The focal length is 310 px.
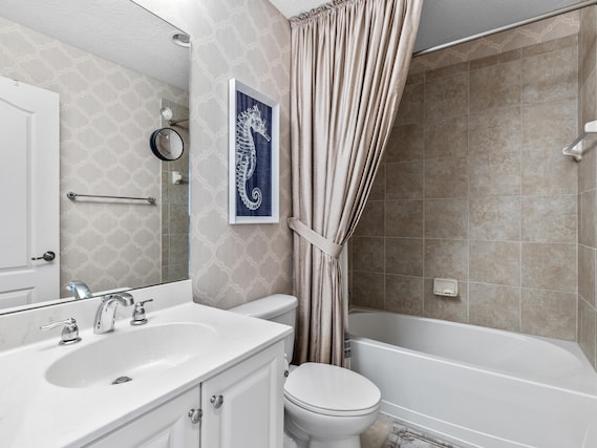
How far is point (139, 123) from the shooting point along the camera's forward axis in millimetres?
1146

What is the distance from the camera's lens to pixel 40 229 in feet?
2.97

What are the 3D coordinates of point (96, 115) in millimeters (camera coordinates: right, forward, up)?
(-668, 1024, 357)

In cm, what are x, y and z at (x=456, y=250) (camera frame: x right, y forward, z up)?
(118, 228, -20)

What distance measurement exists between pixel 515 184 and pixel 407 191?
0.72 m

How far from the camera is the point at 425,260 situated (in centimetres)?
239

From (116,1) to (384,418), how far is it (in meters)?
2.34

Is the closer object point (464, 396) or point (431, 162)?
point (464, 396)

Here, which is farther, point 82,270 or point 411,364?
point 411,364

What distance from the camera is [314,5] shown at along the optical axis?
1.76 meters

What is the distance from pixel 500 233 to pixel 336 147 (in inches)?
54.0

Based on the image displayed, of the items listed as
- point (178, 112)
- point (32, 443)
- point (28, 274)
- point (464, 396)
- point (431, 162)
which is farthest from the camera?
point (431, 162)

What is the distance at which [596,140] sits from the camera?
149cm

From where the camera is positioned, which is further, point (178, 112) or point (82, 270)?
point (178, 112)

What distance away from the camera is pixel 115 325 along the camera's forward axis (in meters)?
1.04

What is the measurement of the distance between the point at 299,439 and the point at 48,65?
169 cm

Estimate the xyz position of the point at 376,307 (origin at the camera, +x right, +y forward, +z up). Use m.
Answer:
(0.66, 2.60, -0.71)

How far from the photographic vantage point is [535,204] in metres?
2.02

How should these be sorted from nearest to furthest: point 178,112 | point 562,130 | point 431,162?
point 178,112
point 562,130
point 431,162

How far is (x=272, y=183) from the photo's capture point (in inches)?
68.6

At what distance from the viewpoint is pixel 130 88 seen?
1.12 m

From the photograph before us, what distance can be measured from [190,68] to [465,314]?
7.69 feet

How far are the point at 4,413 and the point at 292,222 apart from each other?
1427 mm
